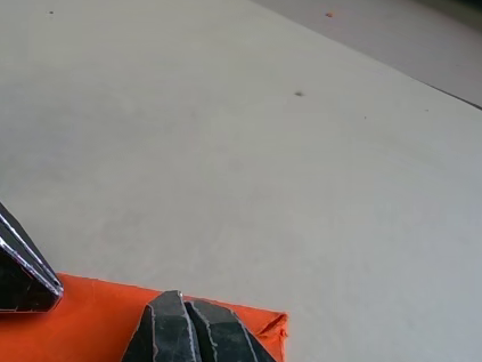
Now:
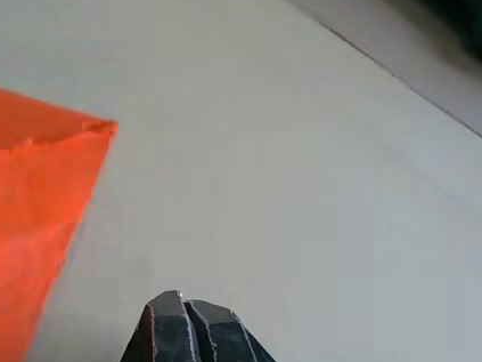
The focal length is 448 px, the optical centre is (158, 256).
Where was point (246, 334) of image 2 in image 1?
on the gripper
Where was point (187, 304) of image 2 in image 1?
on the gripper
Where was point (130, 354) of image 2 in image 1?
on the gripper
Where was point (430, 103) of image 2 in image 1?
out of view
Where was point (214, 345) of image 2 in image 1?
on the gripper
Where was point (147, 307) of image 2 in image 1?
on the gripper
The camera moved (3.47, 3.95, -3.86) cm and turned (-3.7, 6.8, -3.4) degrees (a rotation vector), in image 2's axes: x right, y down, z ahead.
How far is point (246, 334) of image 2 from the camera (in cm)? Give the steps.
In image 1: it moves with the camera, so can't triangulate
Estimated depth ≈ 7.4 cm
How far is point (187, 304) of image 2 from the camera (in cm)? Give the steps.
In image 1: it moves with the camera, so can't triangulate
Estimated depth ≈ 8.4 cm
